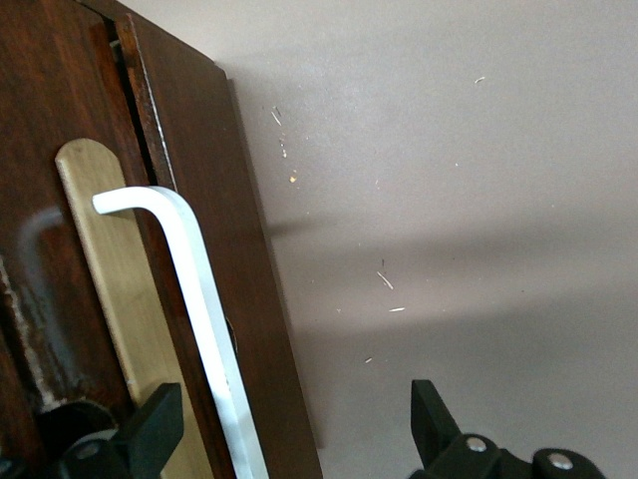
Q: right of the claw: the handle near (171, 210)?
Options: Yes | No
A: No
